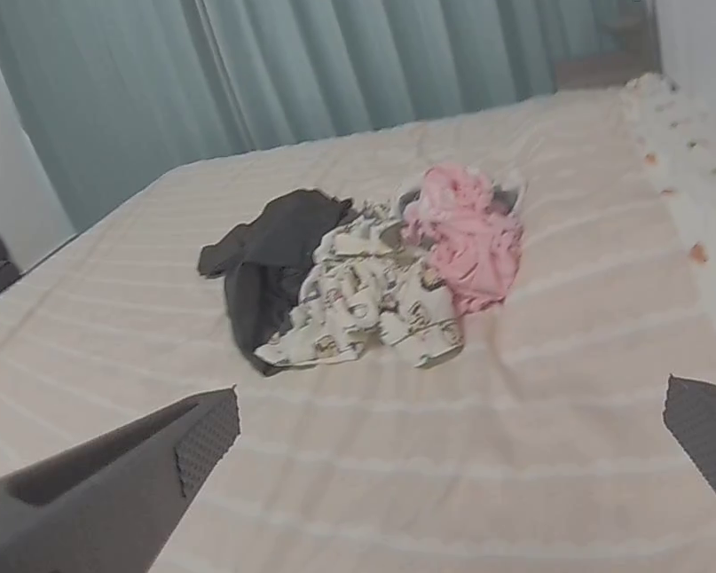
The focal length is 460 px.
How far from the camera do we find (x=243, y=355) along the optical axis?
69.3 centimetres

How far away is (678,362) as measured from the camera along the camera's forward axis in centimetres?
40.2

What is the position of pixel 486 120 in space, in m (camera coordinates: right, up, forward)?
(0.372, 0.478, 1.242)

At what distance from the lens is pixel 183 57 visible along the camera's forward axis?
186.1 cm

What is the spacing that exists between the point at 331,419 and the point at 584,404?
28.6cm

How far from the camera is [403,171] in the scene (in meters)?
1.12

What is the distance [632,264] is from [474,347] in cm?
21.3

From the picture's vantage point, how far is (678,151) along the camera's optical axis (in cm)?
57.5

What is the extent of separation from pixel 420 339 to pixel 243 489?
0.28 m

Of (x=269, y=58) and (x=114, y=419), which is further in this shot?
(x=269, y=58)

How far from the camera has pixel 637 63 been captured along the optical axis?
3.821 feet

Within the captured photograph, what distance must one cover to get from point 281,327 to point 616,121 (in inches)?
27.55

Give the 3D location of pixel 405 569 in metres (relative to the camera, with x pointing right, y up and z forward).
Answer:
(0.033, -0.251, 0.390)

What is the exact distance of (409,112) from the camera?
1.73 meters

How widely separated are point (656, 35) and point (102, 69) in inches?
97.27

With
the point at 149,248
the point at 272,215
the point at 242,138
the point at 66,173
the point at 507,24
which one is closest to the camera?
the point at 272,215

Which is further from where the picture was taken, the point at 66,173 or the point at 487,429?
the point at 66,173

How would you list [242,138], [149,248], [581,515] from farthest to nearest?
1. [242,138]
2. [149,248]
3. [581,515]

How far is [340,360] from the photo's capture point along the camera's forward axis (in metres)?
0.64

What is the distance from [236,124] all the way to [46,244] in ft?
5.57

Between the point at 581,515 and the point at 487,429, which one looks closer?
the point at 581,515

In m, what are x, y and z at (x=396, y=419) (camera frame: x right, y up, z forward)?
(0.040, -0.151, 0.525)

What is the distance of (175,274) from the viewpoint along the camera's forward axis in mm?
1053
